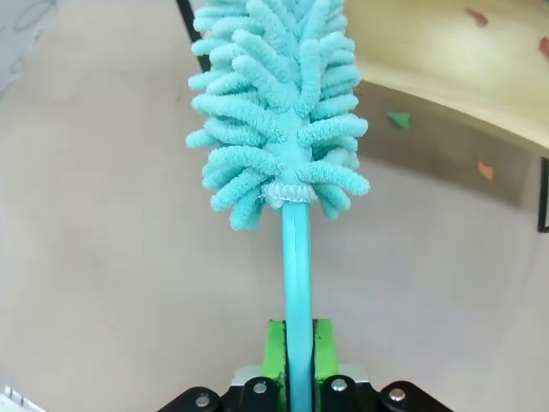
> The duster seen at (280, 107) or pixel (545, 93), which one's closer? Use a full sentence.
Checking pixel (545, 93) against the duster seen at (280, 107), the one with less depth is the duster seen at (280, 107).
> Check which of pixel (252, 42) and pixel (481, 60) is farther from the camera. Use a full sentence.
Of pixel (252, 42) and pixel (481, 60), the one sitting further away is pixel (481, 60).
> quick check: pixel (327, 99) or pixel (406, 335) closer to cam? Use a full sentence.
Comparing how far pixel (327, 99) and pixel (406, 335) are from the camera, the nearer is pixel (327, 99).
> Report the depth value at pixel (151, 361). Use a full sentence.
The estimated depth of pixel (151, 361) from the camera is 380 mm.
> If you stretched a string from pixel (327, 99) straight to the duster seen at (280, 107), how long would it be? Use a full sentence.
Pixel (327, 99) and the duster seen at (280, 107) are 19 mm apart.
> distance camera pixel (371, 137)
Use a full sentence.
The distance between the lens and pixel (371, 137) is 434 mm.
